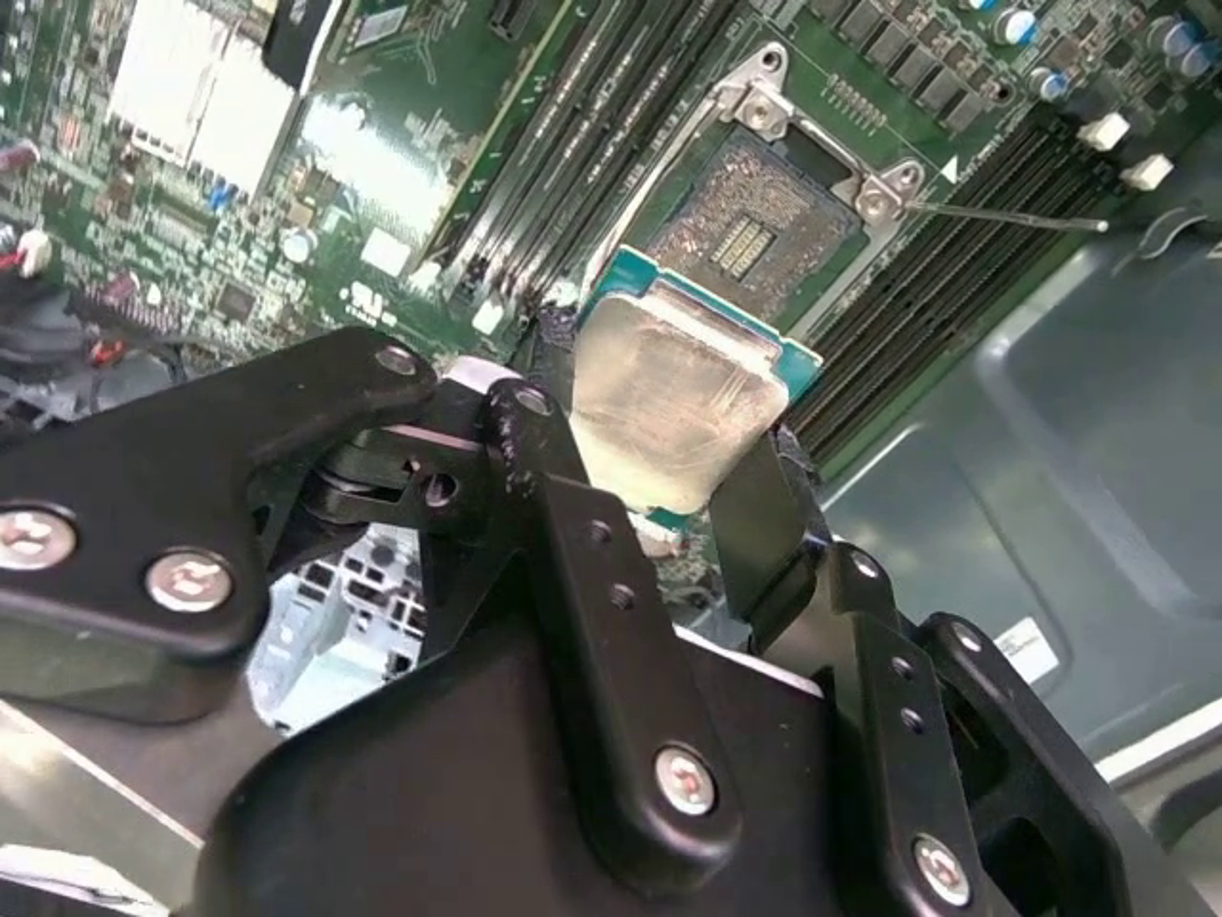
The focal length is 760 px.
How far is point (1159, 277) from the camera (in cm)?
21.9
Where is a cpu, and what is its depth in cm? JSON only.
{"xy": [674, 390], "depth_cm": 14.4}
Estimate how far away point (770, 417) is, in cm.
14.7
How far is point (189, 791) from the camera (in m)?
0.06
